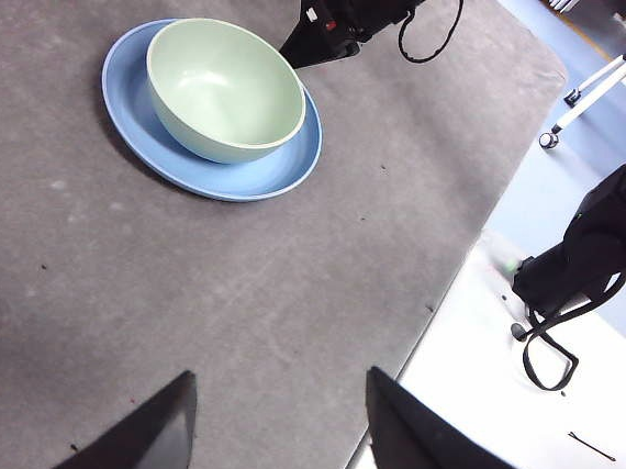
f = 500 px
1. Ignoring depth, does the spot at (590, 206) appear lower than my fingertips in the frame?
no
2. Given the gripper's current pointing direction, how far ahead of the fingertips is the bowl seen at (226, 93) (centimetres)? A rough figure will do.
41
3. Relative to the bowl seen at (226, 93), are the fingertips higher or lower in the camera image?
lower
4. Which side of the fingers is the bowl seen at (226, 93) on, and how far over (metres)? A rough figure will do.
left 0.06
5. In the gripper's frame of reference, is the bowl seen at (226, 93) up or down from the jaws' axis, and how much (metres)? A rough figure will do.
up 0.06
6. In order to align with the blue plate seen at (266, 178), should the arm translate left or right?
left
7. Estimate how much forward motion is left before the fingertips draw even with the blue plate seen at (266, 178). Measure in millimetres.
348
